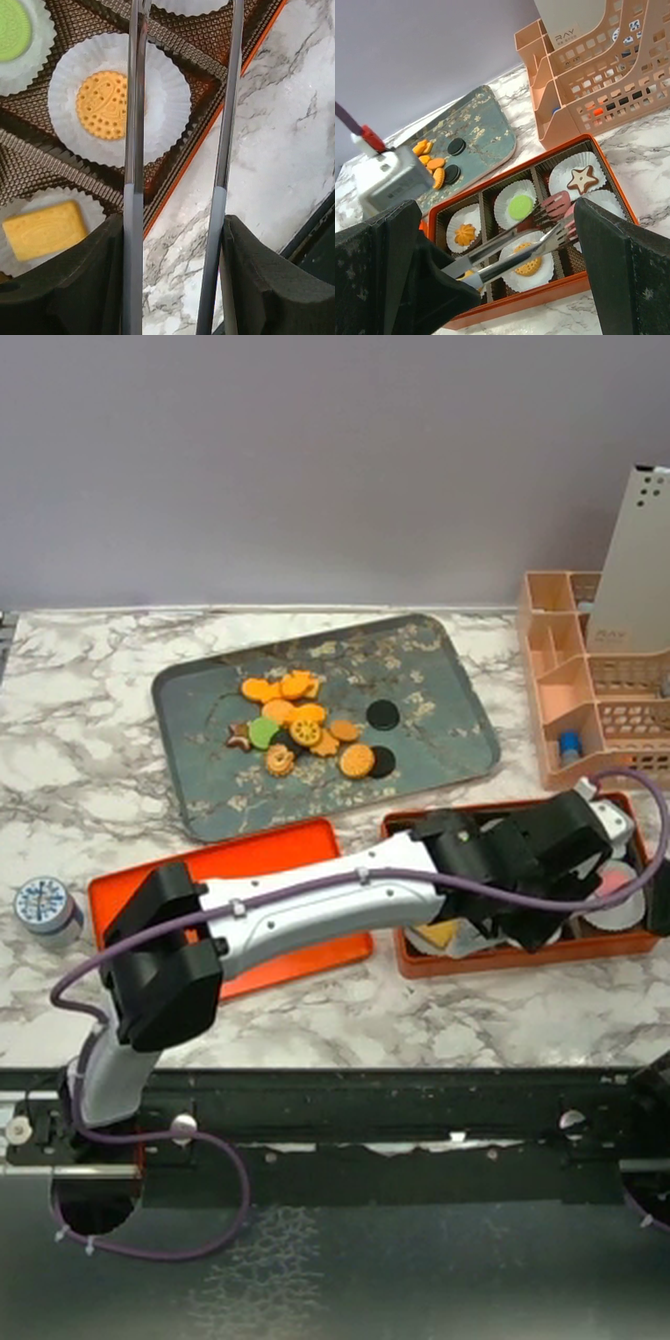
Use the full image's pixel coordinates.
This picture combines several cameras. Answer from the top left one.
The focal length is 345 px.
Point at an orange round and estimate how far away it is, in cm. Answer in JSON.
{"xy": [101, 104], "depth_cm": 24.2}
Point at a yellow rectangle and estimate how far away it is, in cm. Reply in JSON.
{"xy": [43, 230], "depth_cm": 25.7}
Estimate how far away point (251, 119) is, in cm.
27.0
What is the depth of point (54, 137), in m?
0.247
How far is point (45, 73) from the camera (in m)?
0.242
